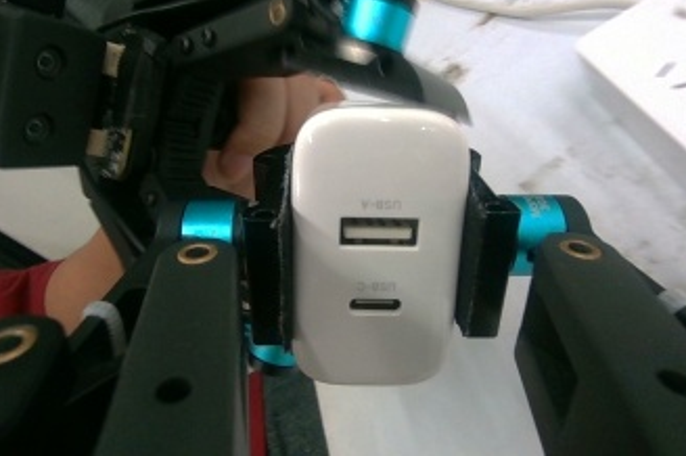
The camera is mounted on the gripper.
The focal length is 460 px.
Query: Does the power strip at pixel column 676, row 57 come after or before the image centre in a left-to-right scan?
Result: After.
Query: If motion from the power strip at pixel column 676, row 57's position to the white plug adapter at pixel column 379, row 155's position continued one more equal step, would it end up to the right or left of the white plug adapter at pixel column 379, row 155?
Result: Left.
